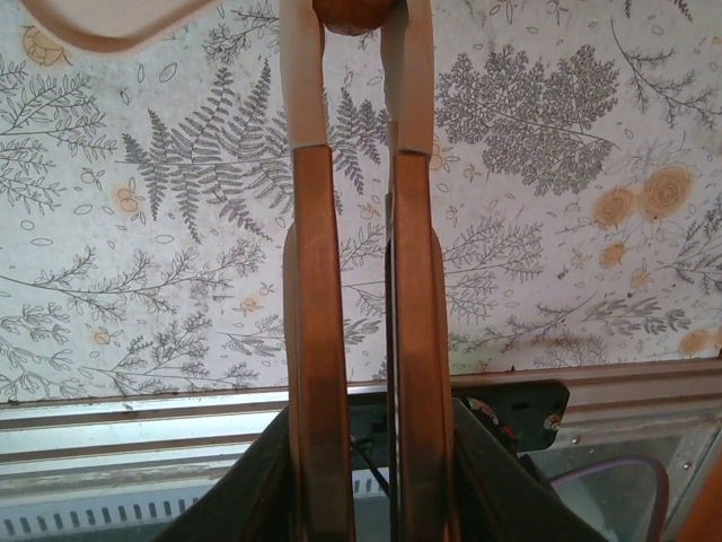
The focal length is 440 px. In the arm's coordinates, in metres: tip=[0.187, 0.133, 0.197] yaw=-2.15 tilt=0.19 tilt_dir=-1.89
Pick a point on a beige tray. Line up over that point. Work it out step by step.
Beige tray: at (90, 27)
Spot straight below the gripper: (371, 422)
Offset right in the image ≈ -0.099 m
Offset up in the image ≈ 0.094 m
Image right, in the arm's axes = (cos(yaw), sin(yaw)) = (cos(-2.15), sin(-2.15)) = (-0.547, -0.837)
Image up, in the arm's axes = (-sin(yaw), cos(yaw)) = (0.837, -0.547)
Move = offset right × image right + offset up × image up = -0.099 × (-0.547, -0.837) + 0.094 × (0.837, -0.547) = (0.133, 0.031) m
Target = tip + move = (0.187, 0.133) + (0.133, 0.031) = (0.320, 0.164) m
Distance to move = √(0.133² + 0.031²) = 0.137 m
Lined up before moving (within 0.02 m)? 0.137 ≥ 0.02, so no
